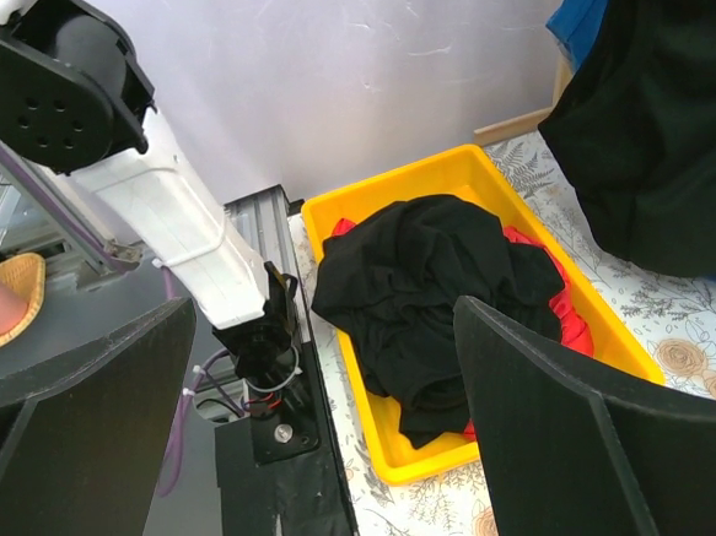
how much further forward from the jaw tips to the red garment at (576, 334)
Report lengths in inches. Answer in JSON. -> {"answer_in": 5.8}
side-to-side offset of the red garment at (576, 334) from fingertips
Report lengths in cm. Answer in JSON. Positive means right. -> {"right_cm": 23.5}
